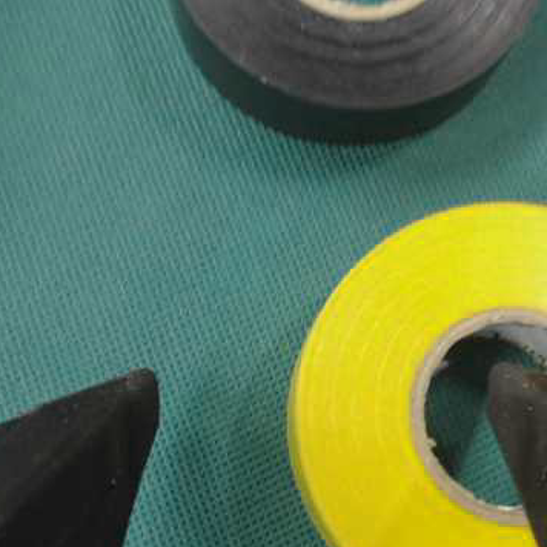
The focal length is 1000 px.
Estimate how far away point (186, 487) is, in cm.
18.0
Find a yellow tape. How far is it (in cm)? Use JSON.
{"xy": [538, 269], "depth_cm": 17.2}
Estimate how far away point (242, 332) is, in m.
0.186
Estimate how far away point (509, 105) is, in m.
0.197
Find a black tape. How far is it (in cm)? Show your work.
Location: (323, 77)
Endpoints: (192, 58), (500, 58)
Size in the image = 500 − 192 = 308 px
Real size ≈ 5.7 cm
Distance = focal length × real size / size in the image = 1000 × 5.7 / 308 = 18.5 cm
